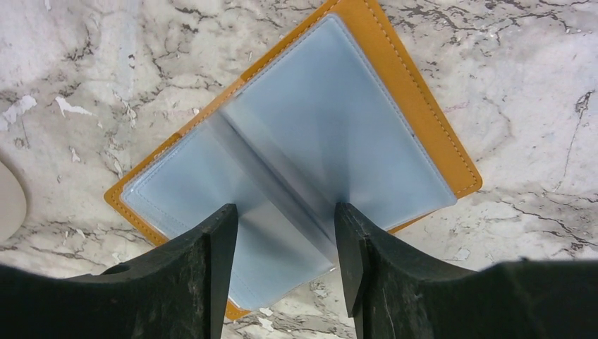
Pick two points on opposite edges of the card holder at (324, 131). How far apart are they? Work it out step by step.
True size ~ 16.2 cm
Edges: (154, 242), (423, 83)
Size in pixels = sqrt((423 - 154)**2 + (242 - 83)**2) = 312 px
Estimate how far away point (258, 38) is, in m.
0.13
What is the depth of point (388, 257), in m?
0.08
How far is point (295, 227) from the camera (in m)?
0.15
